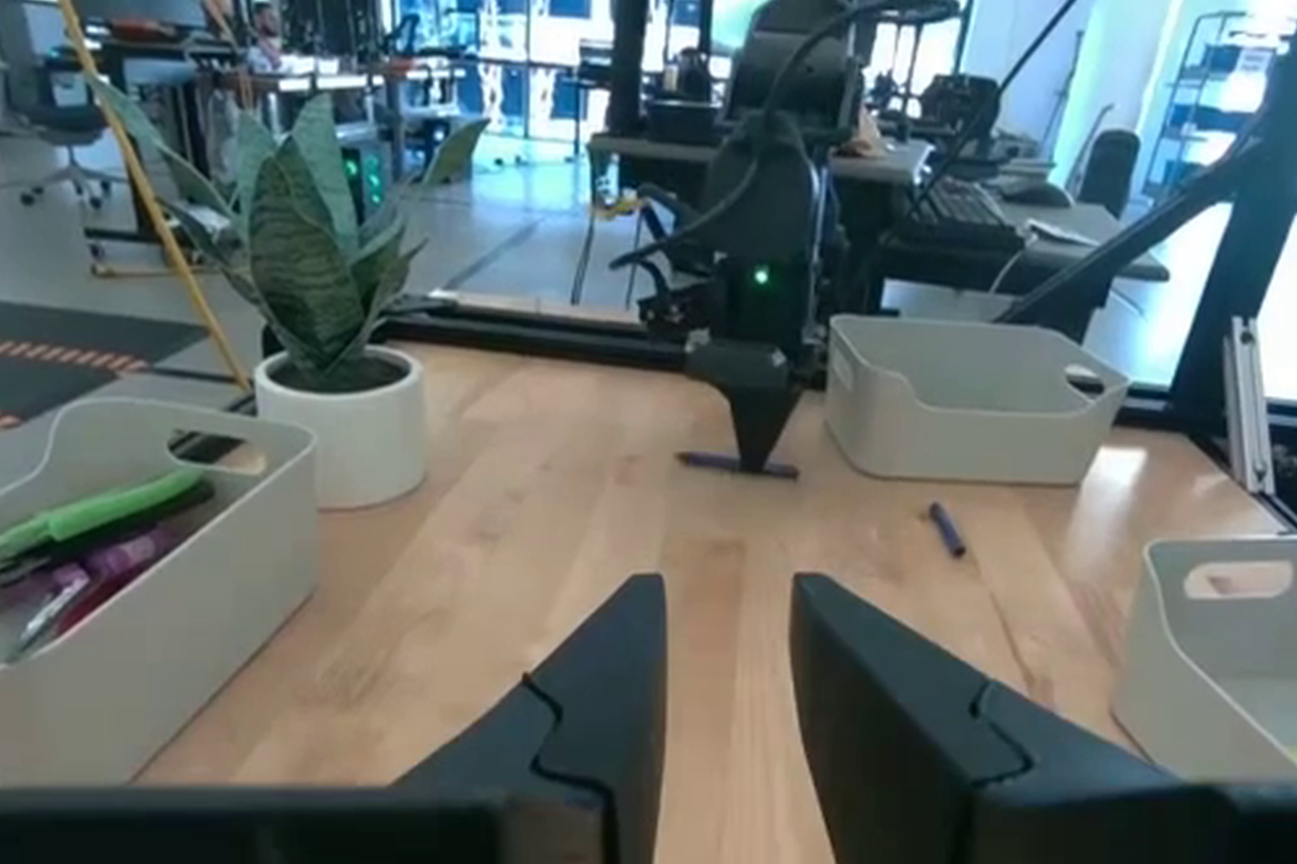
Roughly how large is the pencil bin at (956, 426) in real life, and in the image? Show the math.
Actual size ≈ 19.2 cm
Opposite edges: (829, 394), (1116, 410)
Size in pixels = √((1116 − 829)² + (410 − 394)²) = 287 px
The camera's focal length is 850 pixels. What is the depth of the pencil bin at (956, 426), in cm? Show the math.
Depth = focal length × actual size / size in pixels = 850 × 19.2 / 287 = 56.9 cm
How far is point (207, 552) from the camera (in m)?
0.329
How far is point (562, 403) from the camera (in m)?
0.675
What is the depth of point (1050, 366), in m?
0.632
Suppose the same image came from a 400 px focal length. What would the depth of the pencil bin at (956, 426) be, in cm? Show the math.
Depth = focal length × actual size / size in pixels = 400 × 19.2 / 287 = 26.8 cm
